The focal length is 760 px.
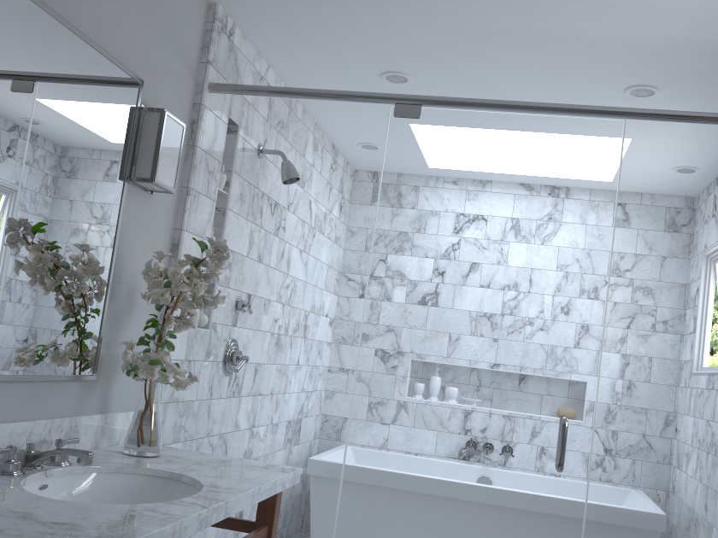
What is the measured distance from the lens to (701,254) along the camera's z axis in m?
6.96

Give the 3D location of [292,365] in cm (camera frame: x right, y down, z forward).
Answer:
(-56, 82, 643)

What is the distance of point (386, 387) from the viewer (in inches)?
267

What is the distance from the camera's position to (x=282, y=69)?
3.57 metres

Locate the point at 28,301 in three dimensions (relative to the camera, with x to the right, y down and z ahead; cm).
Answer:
(-88, 9, 205)

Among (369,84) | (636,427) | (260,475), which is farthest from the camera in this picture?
(636,427)

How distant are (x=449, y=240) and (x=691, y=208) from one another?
2420 mm

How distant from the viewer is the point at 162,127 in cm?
253

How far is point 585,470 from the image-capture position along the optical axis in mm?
6204

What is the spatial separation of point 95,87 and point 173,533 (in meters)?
1.31

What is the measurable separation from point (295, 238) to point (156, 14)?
434cm

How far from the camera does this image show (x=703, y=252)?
693 cm

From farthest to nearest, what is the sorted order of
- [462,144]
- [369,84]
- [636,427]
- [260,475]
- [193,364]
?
[462,144]
[636,427]
[193,364]
[369,84]
[260,475]

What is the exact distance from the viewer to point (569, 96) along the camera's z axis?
339 centimetres

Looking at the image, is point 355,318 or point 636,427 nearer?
point 636,427

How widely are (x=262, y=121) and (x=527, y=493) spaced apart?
4.03 metres

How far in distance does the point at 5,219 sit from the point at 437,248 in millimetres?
5761

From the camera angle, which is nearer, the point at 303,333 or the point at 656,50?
the point at 656,50

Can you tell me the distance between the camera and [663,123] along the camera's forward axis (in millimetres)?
6768

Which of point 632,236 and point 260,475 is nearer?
point 260,475

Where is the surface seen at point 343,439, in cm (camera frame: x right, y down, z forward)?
(-14, 151, 667)

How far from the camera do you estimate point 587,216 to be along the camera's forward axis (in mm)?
7444

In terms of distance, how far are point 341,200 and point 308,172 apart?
0.59 meters
